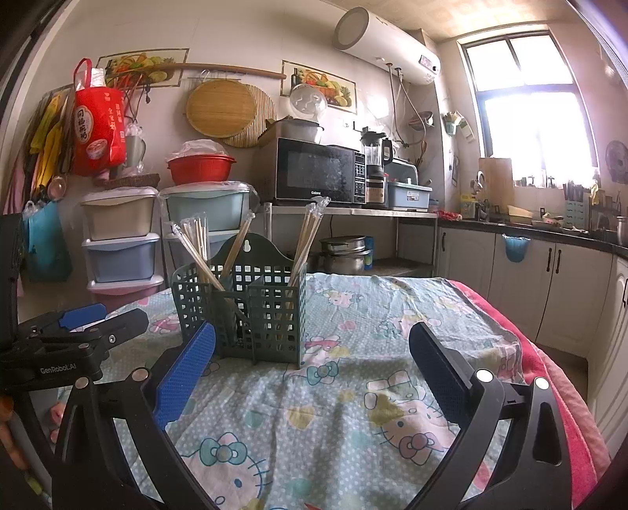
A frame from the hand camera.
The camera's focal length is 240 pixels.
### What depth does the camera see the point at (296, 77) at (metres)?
1.190 m

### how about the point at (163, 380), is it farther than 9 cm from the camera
no

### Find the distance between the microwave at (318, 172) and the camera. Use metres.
0.979 m

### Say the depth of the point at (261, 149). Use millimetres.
1001 mm

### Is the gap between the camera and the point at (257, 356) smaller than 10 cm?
no

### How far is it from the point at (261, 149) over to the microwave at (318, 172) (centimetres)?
28.6 cm

